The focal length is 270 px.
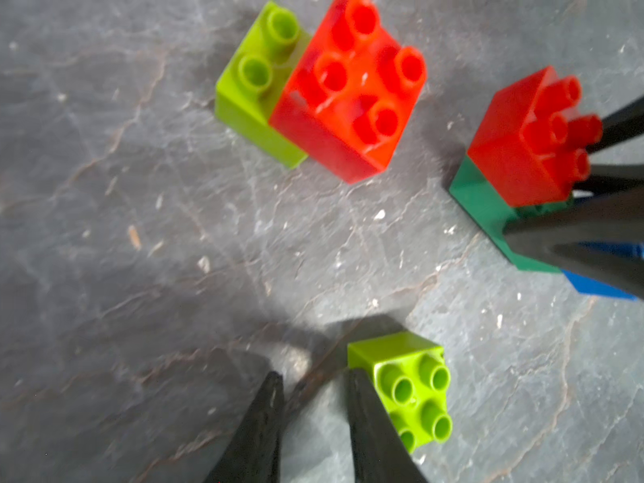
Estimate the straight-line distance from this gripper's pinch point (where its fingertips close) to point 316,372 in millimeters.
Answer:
8

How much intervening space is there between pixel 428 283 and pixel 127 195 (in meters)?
0.122

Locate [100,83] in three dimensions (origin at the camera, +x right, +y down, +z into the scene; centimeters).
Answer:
(-6.6, -4.4, 7.7)

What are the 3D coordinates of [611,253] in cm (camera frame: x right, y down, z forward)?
(10.0, 0.4, 9.7)

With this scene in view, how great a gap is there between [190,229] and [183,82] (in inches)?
1.78

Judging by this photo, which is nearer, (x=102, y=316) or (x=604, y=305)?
(x=102, y=316)

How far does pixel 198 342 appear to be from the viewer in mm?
88

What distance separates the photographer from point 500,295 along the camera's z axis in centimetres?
14.5

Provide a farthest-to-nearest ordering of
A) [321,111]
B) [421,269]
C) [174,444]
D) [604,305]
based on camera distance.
1. [604,305]
2. [421,269]
3. [174,444]
4. [321,111]

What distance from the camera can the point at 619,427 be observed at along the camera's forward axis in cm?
19.2

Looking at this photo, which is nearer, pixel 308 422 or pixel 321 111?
pixel 321 111

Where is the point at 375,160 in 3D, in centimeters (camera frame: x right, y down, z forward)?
(1.4, -2.0, 7.0)

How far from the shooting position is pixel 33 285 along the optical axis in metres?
0.071

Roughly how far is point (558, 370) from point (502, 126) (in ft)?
0.492

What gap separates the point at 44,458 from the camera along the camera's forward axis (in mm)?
72

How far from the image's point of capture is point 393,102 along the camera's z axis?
0.071 m

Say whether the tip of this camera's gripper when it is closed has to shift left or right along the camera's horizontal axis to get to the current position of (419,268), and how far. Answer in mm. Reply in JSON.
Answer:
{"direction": "right", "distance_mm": 48}

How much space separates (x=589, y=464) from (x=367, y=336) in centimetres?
18.6

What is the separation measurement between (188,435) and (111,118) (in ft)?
0.314

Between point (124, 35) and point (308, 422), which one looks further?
point (308, 422)

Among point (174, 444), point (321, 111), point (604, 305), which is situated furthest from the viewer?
point (604, 305)

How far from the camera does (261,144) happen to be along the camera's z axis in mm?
92

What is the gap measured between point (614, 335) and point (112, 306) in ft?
0.937

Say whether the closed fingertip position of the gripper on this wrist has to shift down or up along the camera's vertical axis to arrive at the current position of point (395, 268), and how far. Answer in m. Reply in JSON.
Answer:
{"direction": "up", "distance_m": 0.037}

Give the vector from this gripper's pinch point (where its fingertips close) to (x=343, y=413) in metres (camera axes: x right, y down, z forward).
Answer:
(0.012, 0.016, 0.013)

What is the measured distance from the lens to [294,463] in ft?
0.330

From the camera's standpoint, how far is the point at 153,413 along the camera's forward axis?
0.083 metres
